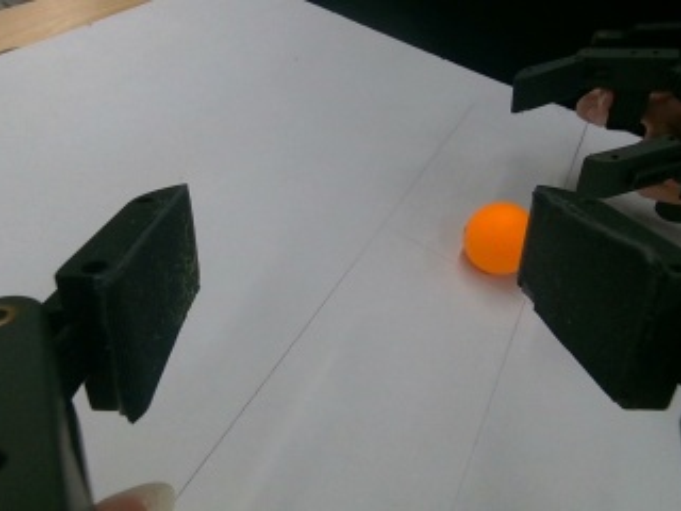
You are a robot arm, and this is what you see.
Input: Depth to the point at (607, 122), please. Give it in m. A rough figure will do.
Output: About 0.28m
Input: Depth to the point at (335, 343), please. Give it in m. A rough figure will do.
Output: About 0.22m
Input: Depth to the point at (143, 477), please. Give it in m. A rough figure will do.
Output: About 0.17m
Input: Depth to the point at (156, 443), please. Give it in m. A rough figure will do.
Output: About 0.18m
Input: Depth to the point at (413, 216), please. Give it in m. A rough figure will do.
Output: About 0.29m
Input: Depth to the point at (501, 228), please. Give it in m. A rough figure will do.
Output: About 0.25m
